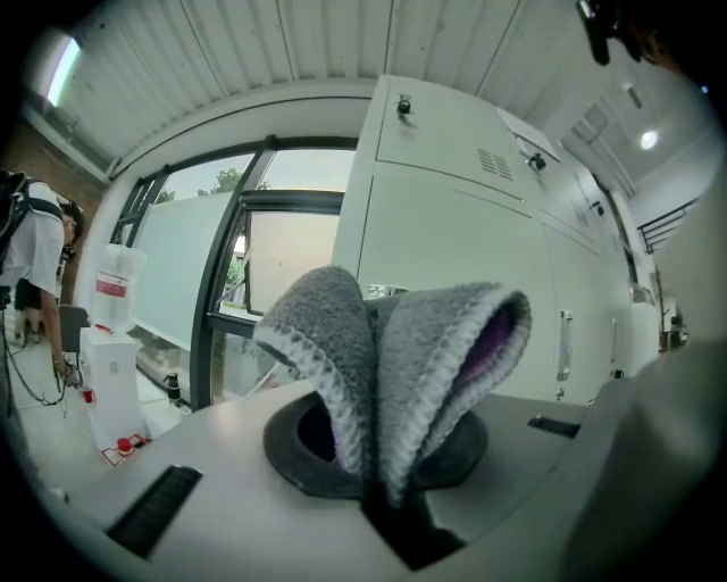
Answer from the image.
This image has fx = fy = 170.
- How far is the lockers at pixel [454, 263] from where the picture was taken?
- 7.1 inches
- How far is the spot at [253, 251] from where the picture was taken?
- 43.5 inches
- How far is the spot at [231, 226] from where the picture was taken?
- 37.3 inches
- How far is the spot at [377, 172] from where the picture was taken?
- 7.9 inches
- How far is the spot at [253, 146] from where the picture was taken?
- 44.9 inches
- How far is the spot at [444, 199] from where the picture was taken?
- 7.8 inches
